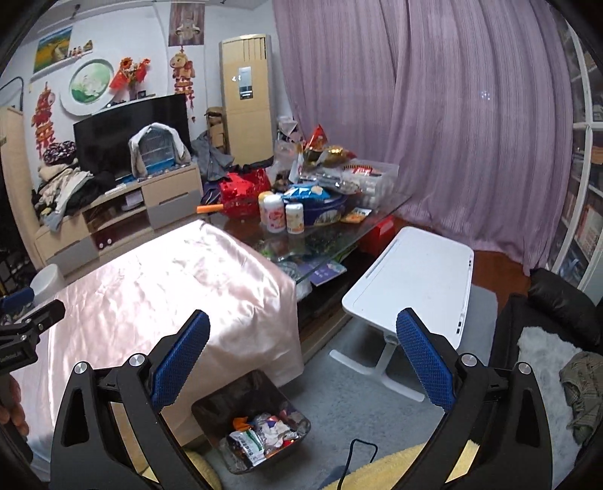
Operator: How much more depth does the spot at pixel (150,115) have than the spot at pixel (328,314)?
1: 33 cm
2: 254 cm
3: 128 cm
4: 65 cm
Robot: 4: 65 cm
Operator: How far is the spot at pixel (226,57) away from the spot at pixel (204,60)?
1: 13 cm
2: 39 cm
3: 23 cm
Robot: 2: 39 cm
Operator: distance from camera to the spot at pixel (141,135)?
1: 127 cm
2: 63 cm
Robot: 1: 127 cm
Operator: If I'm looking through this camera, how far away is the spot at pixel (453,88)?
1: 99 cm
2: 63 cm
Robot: 1: 99 cm
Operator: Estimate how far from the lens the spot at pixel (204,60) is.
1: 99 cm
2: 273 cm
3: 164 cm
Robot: 3: 164 cm
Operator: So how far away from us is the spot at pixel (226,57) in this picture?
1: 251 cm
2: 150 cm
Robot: 2: 150 cm
